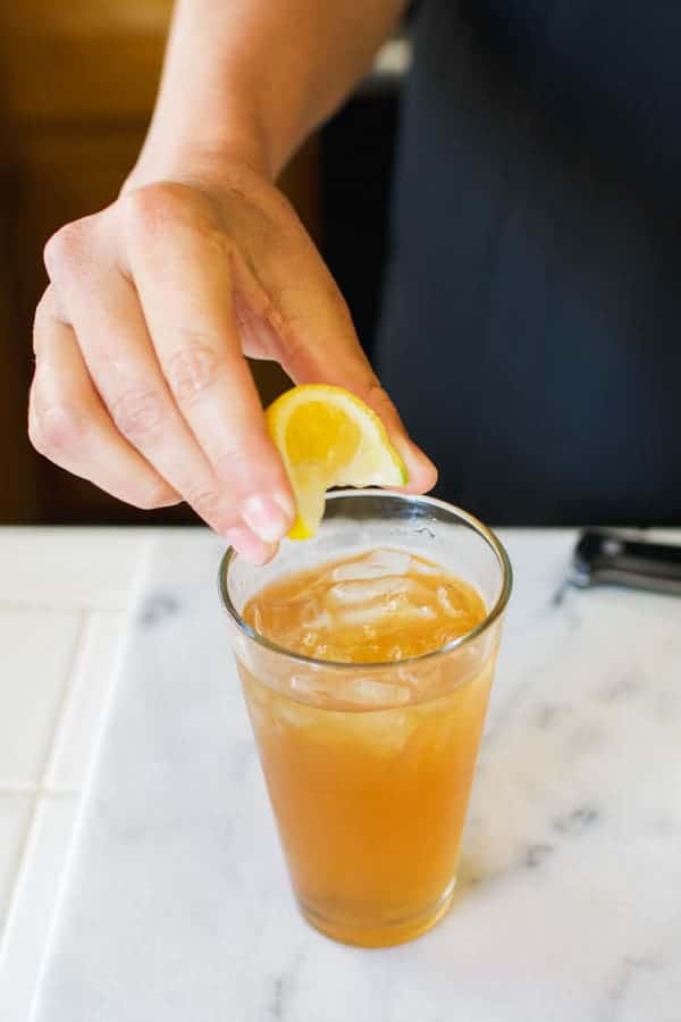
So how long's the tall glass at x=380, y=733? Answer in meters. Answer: 0.141 m.
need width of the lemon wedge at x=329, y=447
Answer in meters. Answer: 0.031 m.
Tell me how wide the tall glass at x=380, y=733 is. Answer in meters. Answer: 0.071 m.
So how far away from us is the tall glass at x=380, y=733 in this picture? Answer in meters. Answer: 0.543 m.
